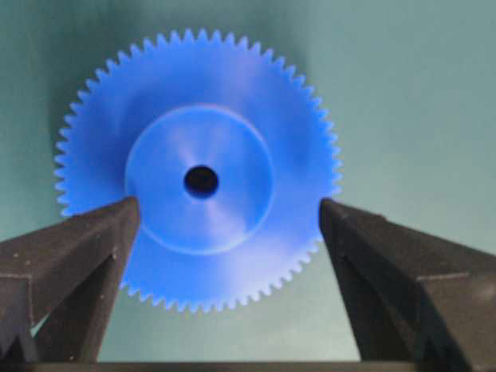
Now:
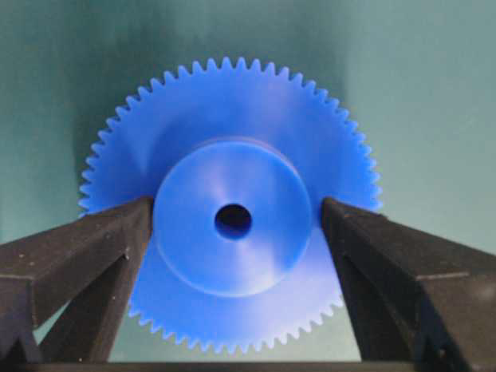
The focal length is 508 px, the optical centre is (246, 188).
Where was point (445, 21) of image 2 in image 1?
out of view
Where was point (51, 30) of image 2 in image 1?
[23, 12]
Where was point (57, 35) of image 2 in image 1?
[29, 17]
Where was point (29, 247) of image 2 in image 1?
on the gripper
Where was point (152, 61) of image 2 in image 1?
[118, 38]
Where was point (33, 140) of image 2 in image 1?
[10, 115]
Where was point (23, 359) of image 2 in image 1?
on the gripper
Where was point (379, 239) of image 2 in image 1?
on the gripper
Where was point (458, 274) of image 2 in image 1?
on the gripper
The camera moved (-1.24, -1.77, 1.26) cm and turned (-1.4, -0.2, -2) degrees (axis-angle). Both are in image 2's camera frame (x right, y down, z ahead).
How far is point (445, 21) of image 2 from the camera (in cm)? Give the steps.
Match in image 1: out of view, so can't triangulate
Estimated depth ≈ 17.1 cm
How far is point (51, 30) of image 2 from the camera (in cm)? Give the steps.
Match in image 1: (23, 12)
Lens distortion: small
Corrected for the turn = (23, 12) rotated by (1.4, 0.2, 2) degrees = (30, -9)
Parallax in y = -9 − 30 = -39 px
Pixels from centre = -9 − 188 = -197 px
Depth = (focal length × move down − pixels from centre × move ahead) / parallax = (508 × (-1.77) − (-197) × 1.26) / (-39) = (-899.16 − (-248.22)) / (-39) = -650.94 / (-39) = 16.7 cm
